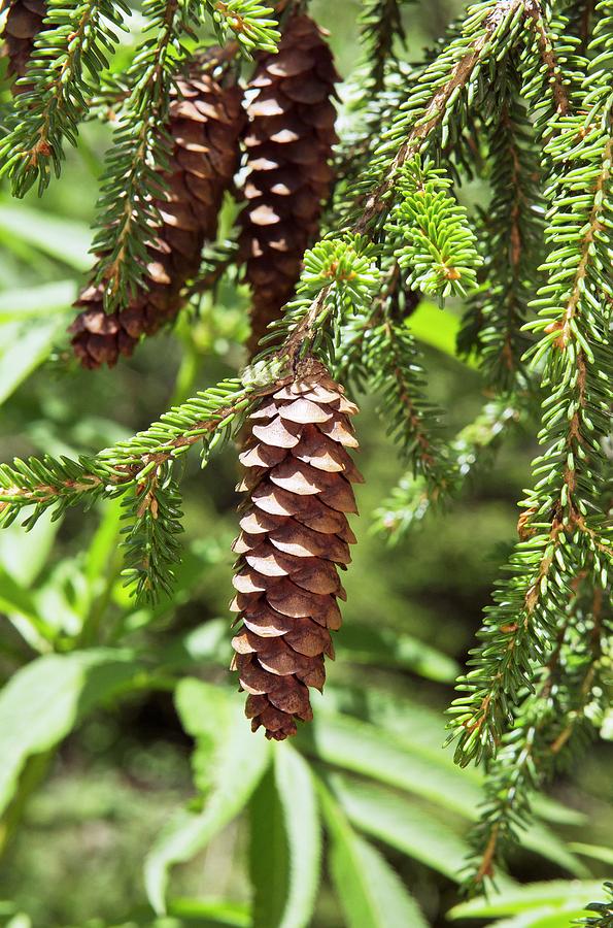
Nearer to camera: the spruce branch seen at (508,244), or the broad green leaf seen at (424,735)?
the spruce branch

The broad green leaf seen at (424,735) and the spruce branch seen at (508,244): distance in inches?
11.7in

